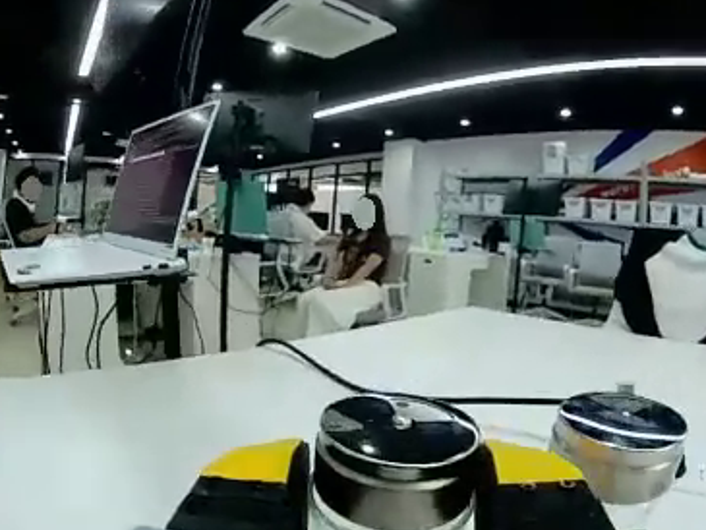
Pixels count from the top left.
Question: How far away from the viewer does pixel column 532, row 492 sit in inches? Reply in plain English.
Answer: That's 2.9 in.

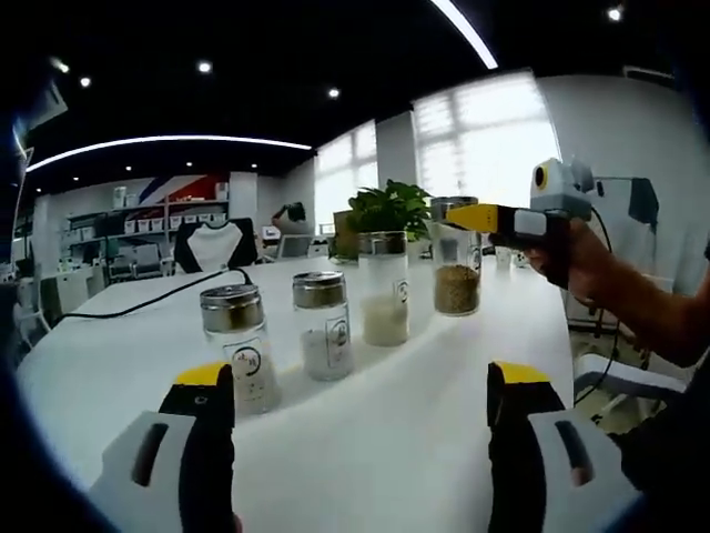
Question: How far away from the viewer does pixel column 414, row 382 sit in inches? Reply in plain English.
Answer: That's 6.7 in.

